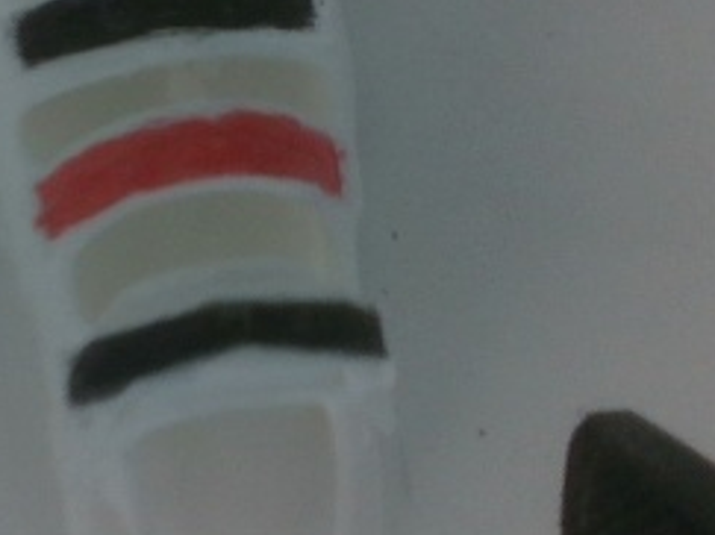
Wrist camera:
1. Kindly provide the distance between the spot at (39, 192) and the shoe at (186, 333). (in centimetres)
2.8 cm.
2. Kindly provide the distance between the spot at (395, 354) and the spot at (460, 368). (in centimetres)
1.1 cm.
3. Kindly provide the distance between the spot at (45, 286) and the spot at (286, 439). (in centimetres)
4.4 cm.
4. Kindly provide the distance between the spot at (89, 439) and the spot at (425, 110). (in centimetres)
7.3 cm.
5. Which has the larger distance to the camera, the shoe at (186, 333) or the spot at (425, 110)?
The spot at (425, 110).
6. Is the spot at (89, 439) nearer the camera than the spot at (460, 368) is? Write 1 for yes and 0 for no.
1
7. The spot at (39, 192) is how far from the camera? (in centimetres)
17.1 cm.
